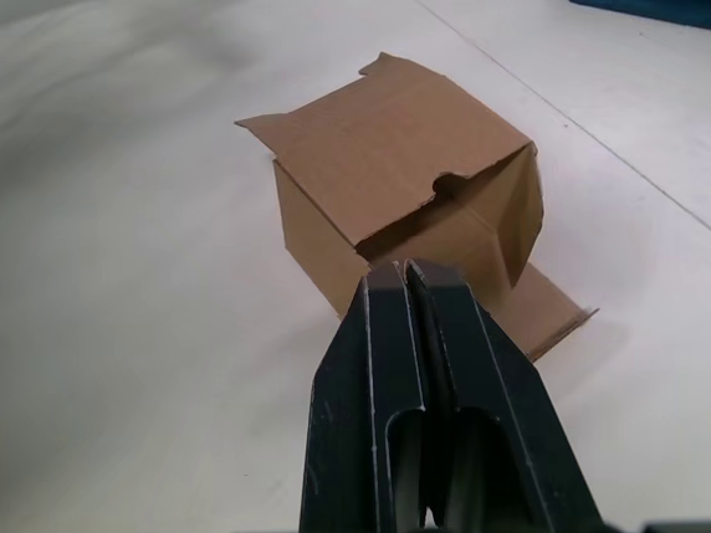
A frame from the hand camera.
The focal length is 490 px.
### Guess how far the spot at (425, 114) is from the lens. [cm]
About 22.2 centimeters.

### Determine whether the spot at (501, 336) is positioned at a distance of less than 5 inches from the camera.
Yes.

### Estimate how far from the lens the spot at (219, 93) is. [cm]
About 33.8 centimeters.

